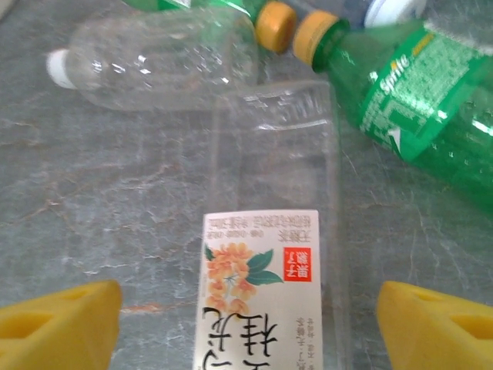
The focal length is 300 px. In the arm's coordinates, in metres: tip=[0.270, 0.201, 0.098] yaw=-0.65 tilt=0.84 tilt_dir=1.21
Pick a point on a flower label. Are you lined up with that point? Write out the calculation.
Flower label: pixel (266, 294)
Going straight down, the gripper lands at: (275, 294)
Offset right in the image: about -0.004 m
Offset up in the image: about 0.000 m
Image right, in the arm's axes = (cos(yaw), sin(yaw)) = (cos(-0.65), sin(-0.65)) = (0.796, -0.605)
Image up, in the arm's axes = (-sin(yaw), cos(yaw)) = (0.605, 0.796)
Move = offset right * image right + offset up * image up = -0.004 * (0.796, -0.605) + 0.000 * (0.605, 0.796) = (-0.003, 0.002) m
Goal = tip + move = (0.270, 0.201) + (-0.003, 0.002) = (0.267, 0.203) m
Distance to move = sqrt((-0.003)^2 + 0.002^2) = 0.004 m
Lined up (within 0.02 m)? 0.004 < 0.02, so yes
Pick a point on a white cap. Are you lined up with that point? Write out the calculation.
White cap: pixel (59, 68)
Going straight down, the gripper lands at: (275, 294)
Offset right in the image: about -0.165 m
Offset up in the image: about 0.160 m
Image right, in the arm's axes = (cos(yaw), sin(yaw)) = (cos(-0.65), sin(-0.65)) = (0.796, -0.605)
Image up, in the arm's axes = (-sin(yaw), cos(yaw)) = (0.605, 0.796)
Move = offset right * image right + offset up * image up = -0.165 * (0.796, -0.605) + 0.160 * (0.605, 0.796) = (-0.035, 0.227) m
Goal = tip + move = (0.270, 0.201) + (-0.035, 0.227) = (0.235, 0.428) m
Distance to move = sqrt((-0.035)^2 + 0.227^2) = 0.230 m
Lined up (within 0.02 m)? 0.230 >= 0.02, so no
